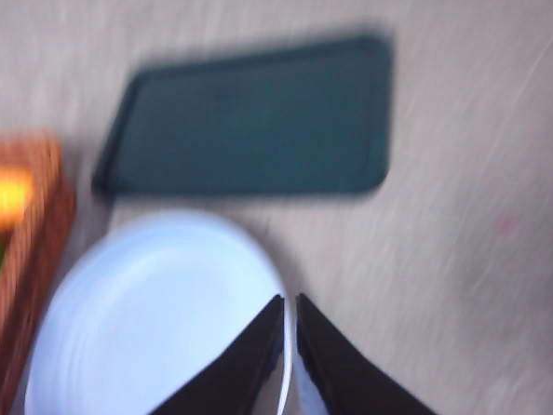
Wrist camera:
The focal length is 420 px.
> Work out how far the spot at pixel 444,6 is from the camera's viewpoint. (Unit: cm)
33.8
> Find the depth of the spot at pixel 538,66. (Unit: cm)
28.8
> what depth is the spot at pixel 98,230 at
(Unit: cm)
37.3
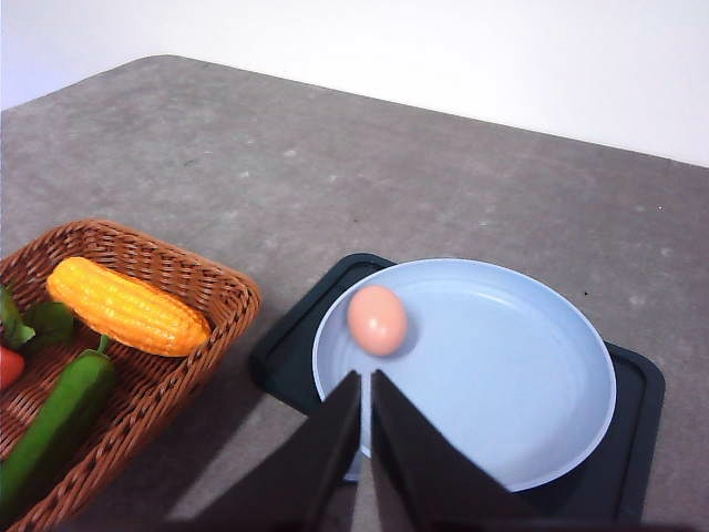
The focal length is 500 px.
> Work out how far the spot at pixel 417,338 is from the camera's viewpoint. (Unit: cm)
38.2
> Find the depth of the spot at pixel 418,319. (Unit: cm)
39.4
> what depth is the spot at pixel 126,72 at
(Unit: cm)
83.9
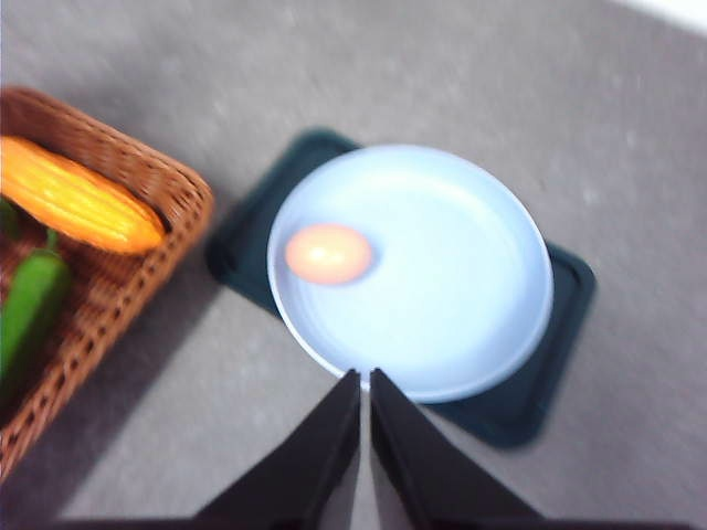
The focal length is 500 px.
> Work out how far the spot at pixel 579,495 is from the camera's viewpoint. (Unit: cm)
32.0
> Find the depth of the spot at pixel 597,500. (Unit: cm)
31.9
> what depth is the spot at pixel 383,225 at
(Unit: cm)
39.2
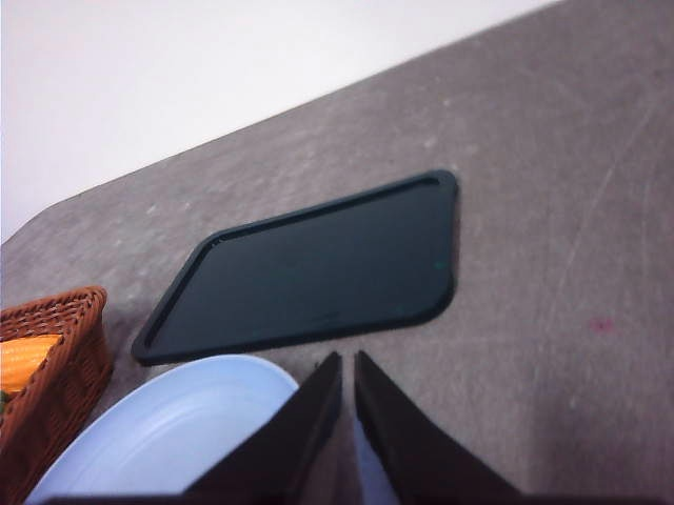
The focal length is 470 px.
> Work out how far the spot at pixel 26,65 is from the camera's viewpoint. (Unit: cm)
78.8
> Find the depth of the spot at pixel 103,149. (Unit: cm)
87.1
> what depth is the spot at pixel 209,338 at
(Unit: cm)
35.9
